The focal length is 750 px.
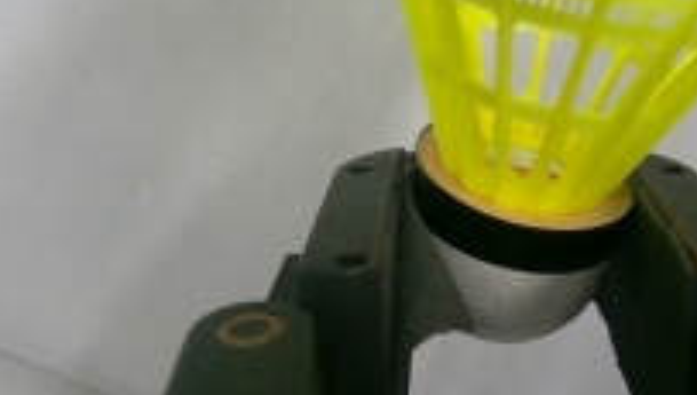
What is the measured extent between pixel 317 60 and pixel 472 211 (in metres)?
0.068

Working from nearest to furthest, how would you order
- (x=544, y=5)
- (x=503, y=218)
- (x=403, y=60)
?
(x=544, y=5)
(x=503, y=218)
(x=403, y=60)

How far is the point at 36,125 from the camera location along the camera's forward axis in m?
0.153

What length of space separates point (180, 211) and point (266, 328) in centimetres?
7.9

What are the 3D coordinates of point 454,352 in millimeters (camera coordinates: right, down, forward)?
(23, 33, 154)

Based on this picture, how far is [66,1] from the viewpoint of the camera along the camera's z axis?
152 mm

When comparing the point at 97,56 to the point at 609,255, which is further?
the point at 97,56

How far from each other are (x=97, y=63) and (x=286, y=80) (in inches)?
1.38

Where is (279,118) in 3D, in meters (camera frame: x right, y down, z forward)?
(-0.013, -0.015, 0.153)

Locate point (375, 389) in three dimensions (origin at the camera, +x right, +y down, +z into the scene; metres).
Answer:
(0.003, 0.021, 0.082)

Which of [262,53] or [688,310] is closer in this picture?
[688,310]

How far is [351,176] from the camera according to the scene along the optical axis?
4.28 inches

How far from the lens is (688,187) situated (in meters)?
0.098

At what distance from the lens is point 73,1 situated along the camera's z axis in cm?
15.2

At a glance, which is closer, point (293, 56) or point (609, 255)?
point (609, 255)

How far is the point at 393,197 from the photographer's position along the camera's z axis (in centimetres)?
10.3

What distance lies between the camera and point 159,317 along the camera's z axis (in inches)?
6.08

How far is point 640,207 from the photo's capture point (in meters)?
0.096

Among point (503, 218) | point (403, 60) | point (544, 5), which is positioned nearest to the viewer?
point (544, 5)

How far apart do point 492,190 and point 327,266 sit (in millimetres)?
24

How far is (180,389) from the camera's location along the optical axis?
0.231 ft
